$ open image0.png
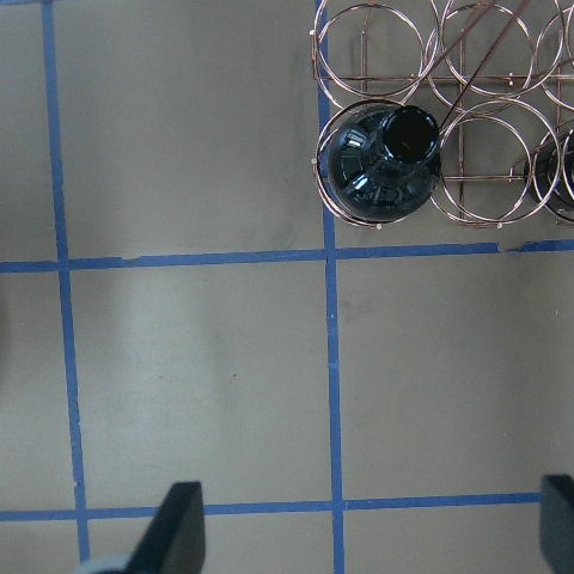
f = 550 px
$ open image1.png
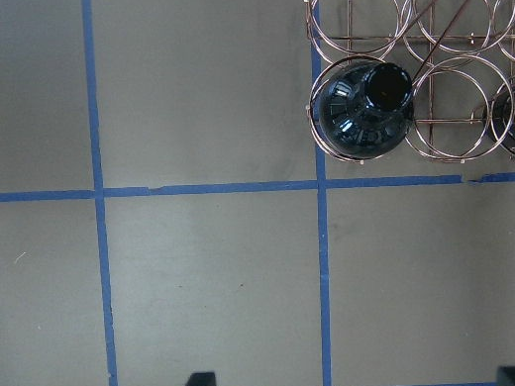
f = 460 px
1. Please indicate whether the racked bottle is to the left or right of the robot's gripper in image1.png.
Right
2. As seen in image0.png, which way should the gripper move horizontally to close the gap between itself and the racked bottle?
Right
